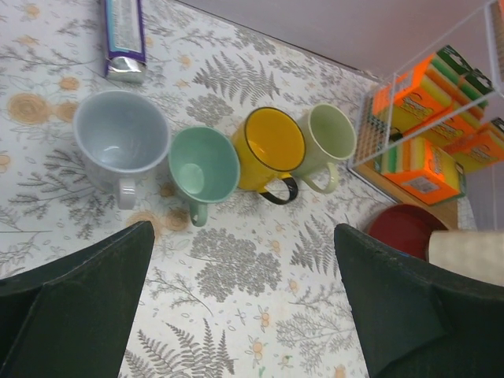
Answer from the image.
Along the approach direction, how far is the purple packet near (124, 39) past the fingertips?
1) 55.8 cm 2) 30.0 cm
2
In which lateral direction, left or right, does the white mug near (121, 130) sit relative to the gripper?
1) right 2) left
2
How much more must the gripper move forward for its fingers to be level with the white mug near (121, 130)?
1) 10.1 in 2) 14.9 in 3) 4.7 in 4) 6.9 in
4
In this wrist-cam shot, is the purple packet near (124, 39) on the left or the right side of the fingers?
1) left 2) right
1
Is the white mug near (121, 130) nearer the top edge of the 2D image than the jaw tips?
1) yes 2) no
1
